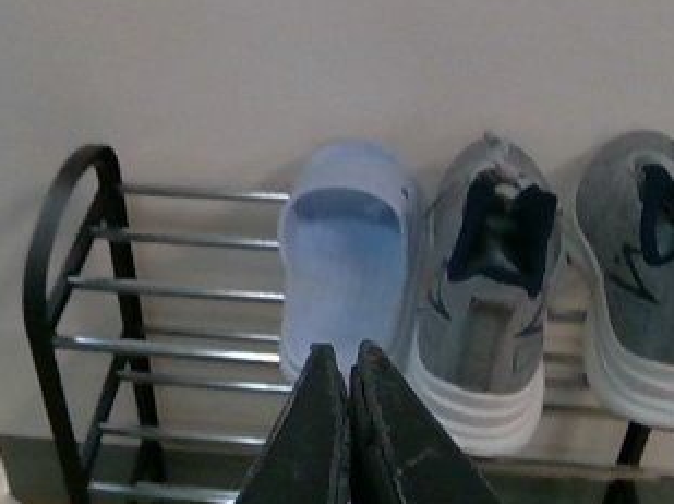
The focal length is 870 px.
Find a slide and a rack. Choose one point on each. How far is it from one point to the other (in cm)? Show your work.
Slide: at (343, 260), depth ≈ 60.0 cm
Rack: at (70, 276), depth ≈ 62.6 cm
Difference across the image ≈ 19.5 cm
Depth difference = 62.6 - 60.0 = 2.6 cm
Total distance = √(difference across the image² + depth difference²) = √(19.5² + 2.6²) = 19.7 cm
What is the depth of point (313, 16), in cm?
64.2
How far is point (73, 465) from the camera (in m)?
0.654
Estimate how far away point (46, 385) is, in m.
0.601
